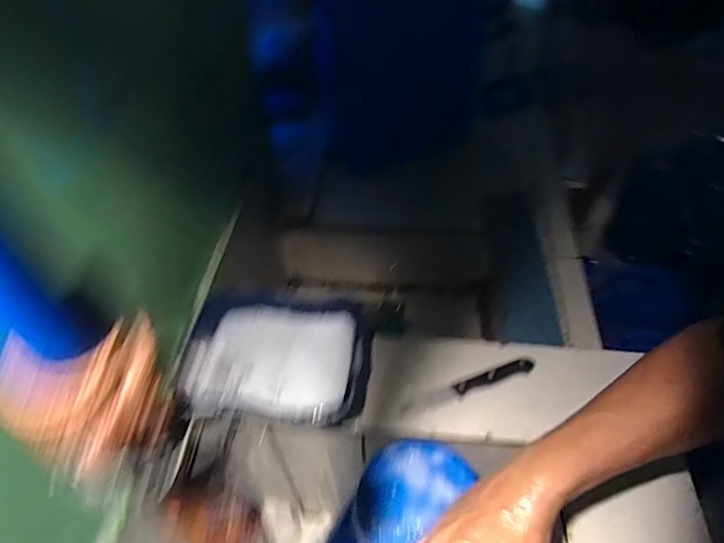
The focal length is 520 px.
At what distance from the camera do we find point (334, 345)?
2.090 ft

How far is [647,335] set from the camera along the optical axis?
1220 millimetres

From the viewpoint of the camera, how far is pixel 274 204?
1.114 meters

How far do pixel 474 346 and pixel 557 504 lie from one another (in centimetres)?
30.7

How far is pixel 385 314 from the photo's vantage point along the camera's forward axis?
1.208 meters

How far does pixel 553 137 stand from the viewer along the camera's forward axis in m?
1.694

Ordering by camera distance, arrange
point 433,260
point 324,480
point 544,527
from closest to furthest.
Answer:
1. point 544,527
2. point 324,480
3. point 433,260

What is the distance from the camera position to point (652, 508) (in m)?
0.545

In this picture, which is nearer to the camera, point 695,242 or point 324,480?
point 324,480

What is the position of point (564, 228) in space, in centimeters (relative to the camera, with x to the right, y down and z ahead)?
(39.2, -8.3, 101.1)

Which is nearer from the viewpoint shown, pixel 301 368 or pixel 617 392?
pixel 617 392

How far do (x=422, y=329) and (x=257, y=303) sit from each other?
24.42 inches

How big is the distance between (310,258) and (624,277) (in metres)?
0.773

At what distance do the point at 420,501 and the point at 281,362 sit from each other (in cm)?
23.7

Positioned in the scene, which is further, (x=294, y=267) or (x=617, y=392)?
(x=294, y=267)

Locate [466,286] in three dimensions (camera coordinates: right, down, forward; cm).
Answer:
(22.9, 3.3, 114.2)

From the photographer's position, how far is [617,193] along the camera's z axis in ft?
5.932

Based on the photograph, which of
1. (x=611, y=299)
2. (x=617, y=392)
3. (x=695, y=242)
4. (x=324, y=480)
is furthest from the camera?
(x=695, y=242)

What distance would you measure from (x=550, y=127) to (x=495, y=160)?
665 millimetres

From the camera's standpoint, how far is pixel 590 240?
1866 millimetres

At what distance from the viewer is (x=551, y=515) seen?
382 millimetres

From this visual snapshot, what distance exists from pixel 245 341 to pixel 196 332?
59 millimetres

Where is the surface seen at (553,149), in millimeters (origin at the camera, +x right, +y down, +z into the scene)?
(637, -405, 1733)
